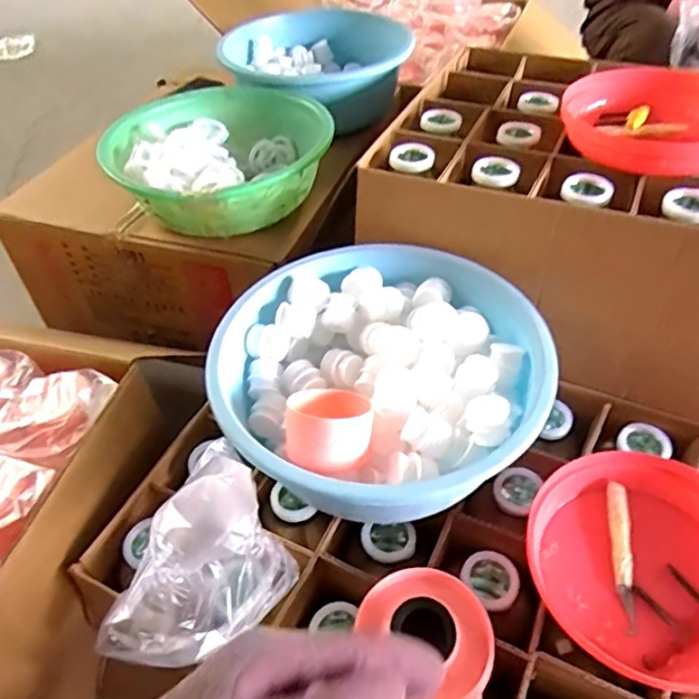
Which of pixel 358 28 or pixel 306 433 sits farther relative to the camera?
pixel 358 28

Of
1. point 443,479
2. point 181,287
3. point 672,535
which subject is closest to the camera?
point 443,479

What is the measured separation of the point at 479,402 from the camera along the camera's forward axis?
2.037ft

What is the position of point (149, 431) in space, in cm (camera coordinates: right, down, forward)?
(-24.1, 9.8, 73.1)

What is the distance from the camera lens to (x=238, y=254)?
965mm

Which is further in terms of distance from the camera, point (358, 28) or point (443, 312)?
point (358, 28)

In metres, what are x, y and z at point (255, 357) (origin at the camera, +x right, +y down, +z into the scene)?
(-0.113, 0.009, 0.729)

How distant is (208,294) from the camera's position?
1.01 meters

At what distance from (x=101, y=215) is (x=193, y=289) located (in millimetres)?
254

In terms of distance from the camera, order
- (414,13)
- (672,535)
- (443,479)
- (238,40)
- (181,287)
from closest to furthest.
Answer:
(443,479), (672,535), (181,287), (238,40), (414,13)

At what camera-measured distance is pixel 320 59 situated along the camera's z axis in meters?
1.29

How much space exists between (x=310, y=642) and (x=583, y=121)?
798 mm

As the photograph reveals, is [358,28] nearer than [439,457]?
No

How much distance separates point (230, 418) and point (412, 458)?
0.603ft

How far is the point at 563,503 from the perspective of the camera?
26.59 inches

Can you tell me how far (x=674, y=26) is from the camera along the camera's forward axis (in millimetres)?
1021

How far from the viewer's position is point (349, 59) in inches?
52.81

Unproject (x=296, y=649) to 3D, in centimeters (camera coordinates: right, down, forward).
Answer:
(-2.2, 12.6, 25.5)

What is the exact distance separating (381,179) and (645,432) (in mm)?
452

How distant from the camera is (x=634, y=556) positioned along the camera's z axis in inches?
24.68

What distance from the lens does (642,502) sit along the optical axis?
664mm

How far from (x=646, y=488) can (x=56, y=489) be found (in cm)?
63.3

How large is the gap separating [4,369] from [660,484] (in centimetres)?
78.8
